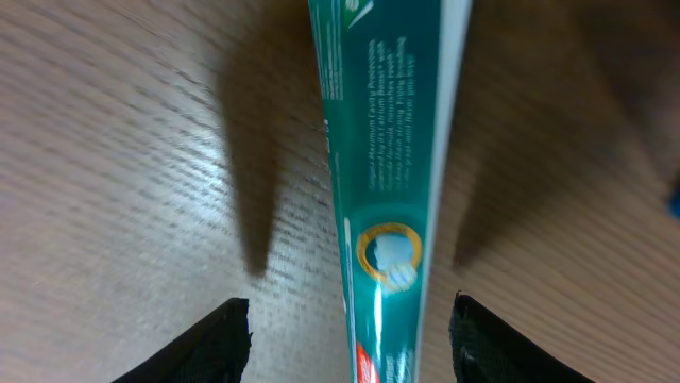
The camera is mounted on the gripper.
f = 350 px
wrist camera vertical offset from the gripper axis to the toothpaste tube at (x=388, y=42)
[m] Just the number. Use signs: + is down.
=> -0.069
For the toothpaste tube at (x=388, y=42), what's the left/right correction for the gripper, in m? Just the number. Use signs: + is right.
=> 0.009
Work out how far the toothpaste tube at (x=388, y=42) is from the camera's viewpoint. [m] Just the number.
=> 0.062
